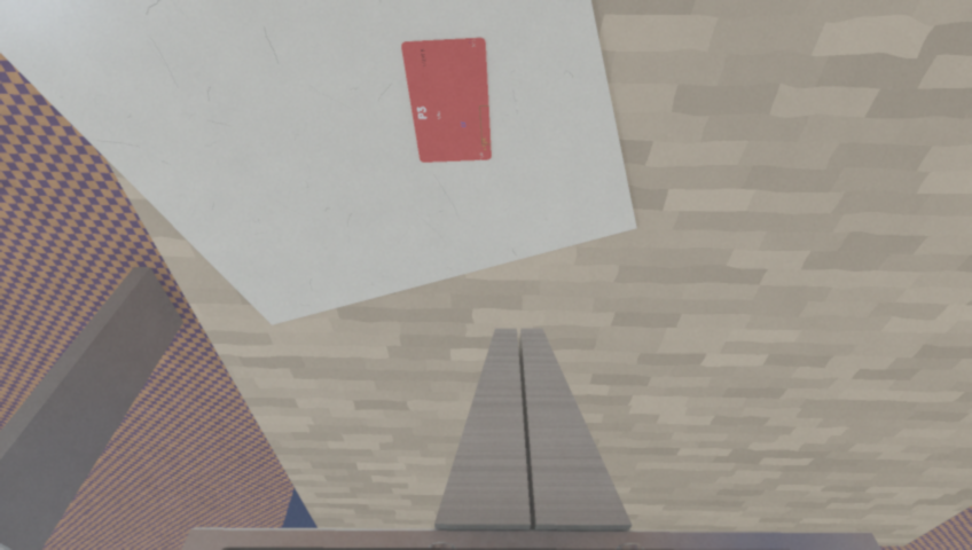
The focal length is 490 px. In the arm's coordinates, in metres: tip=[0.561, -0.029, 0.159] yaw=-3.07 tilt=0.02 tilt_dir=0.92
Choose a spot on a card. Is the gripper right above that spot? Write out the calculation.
Card: at (448, 99)
Spot straight below the gripper: (505, 56)
Gap right in the picture ~ -0.037 m
Gap up in the picture ~ -0.028 m
Picture right, in the arm's axes = (cos(yaw), sin(yaw)) = (cos(-3.07), sin(-3.07)) = (-0.997, -0.072)
Picture up, in the arm's axes = (-sin(yaw), cos(yaw)) = (0.072, -0.997)
Move = gap right * picture right + gap up * picture up = -0.037 * (-0.997, -0.072) + (-0.028) * (0.072, -0.997) = (0.035, 0.031) m
Goal = tip + move = (0.561, -0.029) + (0.035, 0.031) = (0.596, 0.002) m
Distance to move = sqrt(0.035**2 + 0.031**2) = 0.047 m
Lined up (within 0.02 m)? 0.047 >= 0.02, so no
